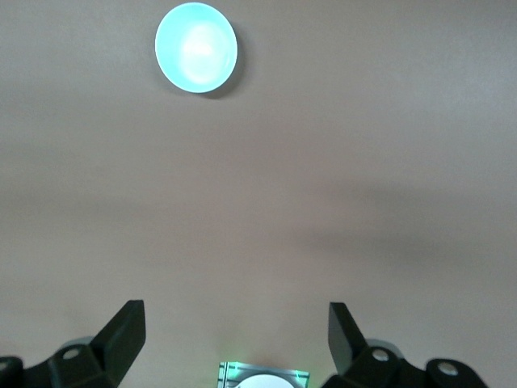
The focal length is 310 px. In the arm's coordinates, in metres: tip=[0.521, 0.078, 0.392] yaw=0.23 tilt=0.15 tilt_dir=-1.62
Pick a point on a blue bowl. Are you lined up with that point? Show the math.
Blue bowl: at (196, 40)
Spot straight below the gripper: (261, 171)
Gap right in the picture ≈ -0.098 m
Gap up in the picture ≈ 0.209 m
Picture right, in the arm's axes = (cos(yaw), sin(yaw)) = (cos(0.23), sin(0.23)) = (0.974, 0.228)
Picture up, in the arm's axes = (-sin(yaw), cos(yaw)) = (-0.228, 0.974)
Move = gap right · picture right + gap up · picture up = -0.098 · (0.974, 0.228) + 0.209 · (-0.228, 0.974) = (-0.143, 0.181) m
New position = tip + move = (0.521, 0.078) + (-0.143, 0.181) = (0.378, 0.259) m
Distance to move = √((-0.143)² + 0.181²) = 0.231 m
Lined up (within 0.02 m)? 0.231 ≥ 0.02, so no
